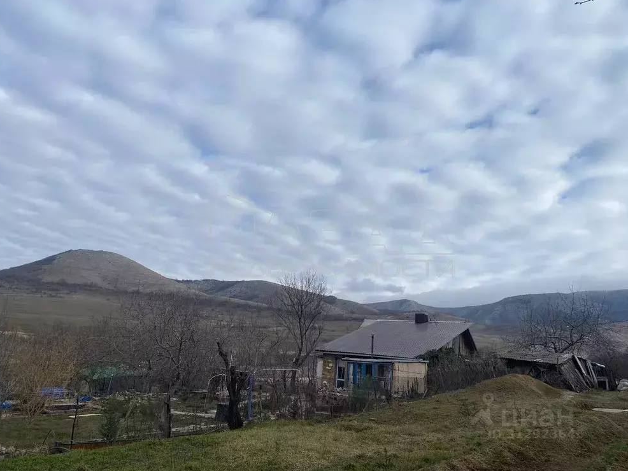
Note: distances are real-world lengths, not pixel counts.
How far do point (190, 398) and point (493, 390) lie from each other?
17.5 metres

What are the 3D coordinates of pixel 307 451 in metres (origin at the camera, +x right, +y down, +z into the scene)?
(-0.13, 4.63, 9.38)

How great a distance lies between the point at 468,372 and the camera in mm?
22601

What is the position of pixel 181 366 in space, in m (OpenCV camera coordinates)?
(-5.30, 5.25, 17.60)

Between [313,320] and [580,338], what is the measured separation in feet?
66.6

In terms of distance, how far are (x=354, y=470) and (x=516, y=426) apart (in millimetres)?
5821

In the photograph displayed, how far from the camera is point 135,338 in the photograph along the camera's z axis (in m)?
23.5

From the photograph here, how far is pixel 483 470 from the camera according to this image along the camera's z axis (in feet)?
25.3

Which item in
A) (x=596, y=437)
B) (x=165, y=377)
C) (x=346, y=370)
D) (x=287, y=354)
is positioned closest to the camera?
(x=596, y=437)

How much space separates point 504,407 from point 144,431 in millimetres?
11676

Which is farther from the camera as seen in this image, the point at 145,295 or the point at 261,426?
the point at 145,295

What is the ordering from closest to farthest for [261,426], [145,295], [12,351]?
[261,426] < [12,351] < [145,295]

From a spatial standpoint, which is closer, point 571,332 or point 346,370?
point 346,370

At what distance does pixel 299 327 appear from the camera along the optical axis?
99.6 feet

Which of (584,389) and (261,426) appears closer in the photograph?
(261,426)

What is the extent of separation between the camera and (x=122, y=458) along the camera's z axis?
29.7 ft

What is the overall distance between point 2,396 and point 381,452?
19.7 metres

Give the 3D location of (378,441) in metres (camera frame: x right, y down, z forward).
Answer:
(1.57, 5.05, 10.73)

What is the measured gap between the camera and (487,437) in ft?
32.7

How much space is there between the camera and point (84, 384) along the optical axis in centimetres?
2934

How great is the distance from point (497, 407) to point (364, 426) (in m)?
5.07

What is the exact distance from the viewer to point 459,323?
99.6 feet

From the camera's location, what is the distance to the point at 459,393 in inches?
749
